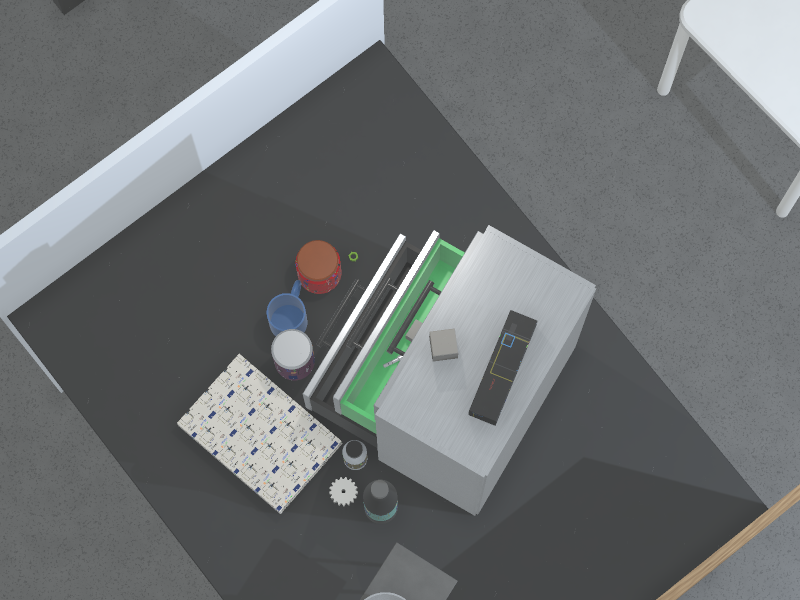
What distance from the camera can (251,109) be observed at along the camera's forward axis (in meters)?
4.04

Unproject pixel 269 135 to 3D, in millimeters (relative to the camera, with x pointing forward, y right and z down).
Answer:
(4160, -246, -310)

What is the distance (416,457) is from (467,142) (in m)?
1.32

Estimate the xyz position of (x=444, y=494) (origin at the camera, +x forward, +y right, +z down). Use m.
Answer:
(3.958, 0.080, 0.349)

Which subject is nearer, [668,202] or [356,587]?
[356,587]

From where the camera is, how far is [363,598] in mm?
3826

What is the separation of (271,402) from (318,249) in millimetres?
291

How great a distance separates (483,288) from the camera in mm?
3619

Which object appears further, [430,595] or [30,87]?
[30,87]

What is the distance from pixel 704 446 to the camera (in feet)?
13.19

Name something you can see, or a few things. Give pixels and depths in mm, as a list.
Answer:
- cube (443, 345): 3555 mm
- gear (340, 488): 3989 mm

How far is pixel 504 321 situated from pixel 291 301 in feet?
1.90

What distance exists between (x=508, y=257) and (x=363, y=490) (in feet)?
2.00

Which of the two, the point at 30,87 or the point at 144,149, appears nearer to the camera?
the point at 144,149

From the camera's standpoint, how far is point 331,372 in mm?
3938

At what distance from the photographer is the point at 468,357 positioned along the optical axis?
3.59 m

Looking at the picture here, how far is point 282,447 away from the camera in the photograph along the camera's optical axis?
13.113ft

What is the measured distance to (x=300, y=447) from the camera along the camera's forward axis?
3997 millimetres
